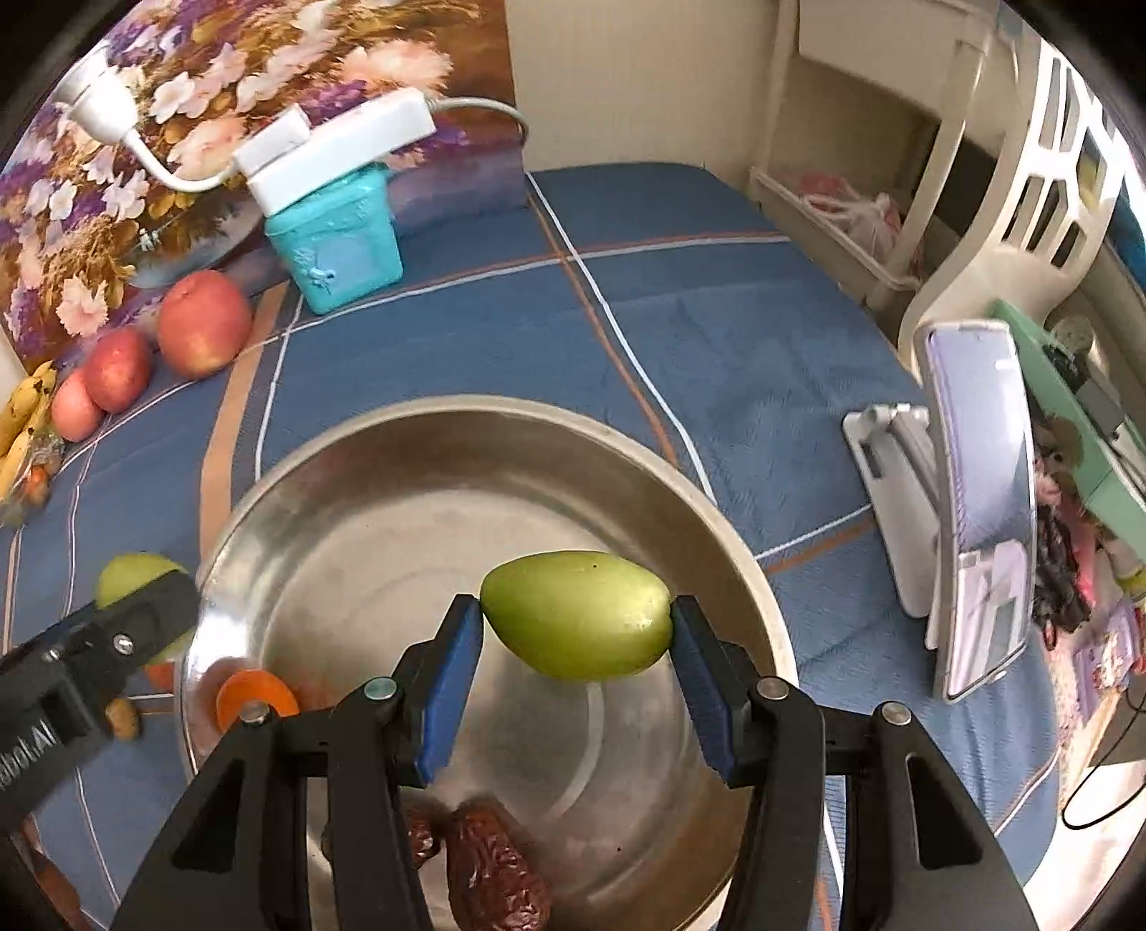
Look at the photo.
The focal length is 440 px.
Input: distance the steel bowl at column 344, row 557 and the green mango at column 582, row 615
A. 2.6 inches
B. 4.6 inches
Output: B.
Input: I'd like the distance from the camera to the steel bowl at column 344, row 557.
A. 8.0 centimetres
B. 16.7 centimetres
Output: B.
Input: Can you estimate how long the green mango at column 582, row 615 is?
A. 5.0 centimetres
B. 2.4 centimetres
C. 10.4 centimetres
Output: A.
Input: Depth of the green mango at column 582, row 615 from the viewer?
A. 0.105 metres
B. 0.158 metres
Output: A.
